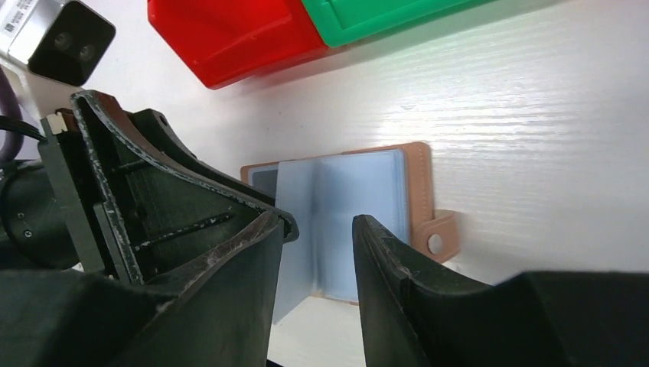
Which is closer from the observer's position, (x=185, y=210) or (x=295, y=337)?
(x=185, y=210)

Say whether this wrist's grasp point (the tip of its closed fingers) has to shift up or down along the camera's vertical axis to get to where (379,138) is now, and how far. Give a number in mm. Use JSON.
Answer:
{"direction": "up", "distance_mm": 47}

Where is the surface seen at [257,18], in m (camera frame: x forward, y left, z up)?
(0.279, 0.055, 0.139)

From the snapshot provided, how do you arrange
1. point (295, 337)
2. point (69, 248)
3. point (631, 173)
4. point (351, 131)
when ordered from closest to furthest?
1. point (631, 173)
2. point (69, 248)
3. point (351, 131)
4. point (295, 337)

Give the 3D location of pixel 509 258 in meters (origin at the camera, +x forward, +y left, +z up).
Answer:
(0.174, -0.100, -0.040)

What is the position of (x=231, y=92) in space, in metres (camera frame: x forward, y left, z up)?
(0.302, 0.083, 0.083)

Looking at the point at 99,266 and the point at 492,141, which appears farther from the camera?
the point at 492,141

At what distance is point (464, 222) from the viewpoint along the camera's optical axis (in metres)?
0.187

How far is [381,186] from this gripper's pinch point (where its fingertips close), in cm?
7.7

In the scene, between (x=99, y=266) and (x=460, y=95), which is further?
(x=460, y=95)

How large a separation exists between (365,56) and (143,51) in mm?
307

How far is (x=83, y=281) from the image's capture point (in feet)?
0.108

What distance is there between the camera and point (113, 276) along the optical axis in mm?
156

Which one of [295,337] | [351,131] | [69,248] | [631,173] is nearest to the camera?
[631,173]

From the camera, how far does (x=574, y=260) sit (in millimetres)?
159

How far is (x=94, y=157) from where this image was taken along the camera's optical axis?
149mm

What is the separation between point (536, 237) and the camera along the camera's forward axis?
0.549 ft

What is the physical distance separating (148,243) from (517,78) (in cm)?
20.7

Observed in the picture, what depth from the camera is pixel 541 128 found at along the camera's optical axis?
16.6cm

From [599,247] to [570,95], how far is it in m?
0.074

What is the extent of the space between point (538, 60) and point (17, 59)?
0.254 m

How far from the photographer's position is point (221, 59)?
249mm

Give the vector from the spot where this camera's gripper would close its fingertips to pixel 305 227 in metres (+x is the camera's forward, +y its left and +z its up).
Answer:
(0.080, 0.009, -0.013)

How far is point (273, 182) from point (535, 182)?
0.574 ft

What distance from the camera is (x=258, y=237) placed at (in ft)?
0.359

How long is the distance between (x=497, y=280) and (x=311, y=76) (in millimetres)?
183

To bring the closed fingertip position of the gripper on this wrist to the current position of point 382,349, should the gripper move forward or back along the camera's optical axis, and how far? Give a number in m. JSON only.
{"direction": "back", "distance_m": 0.062}
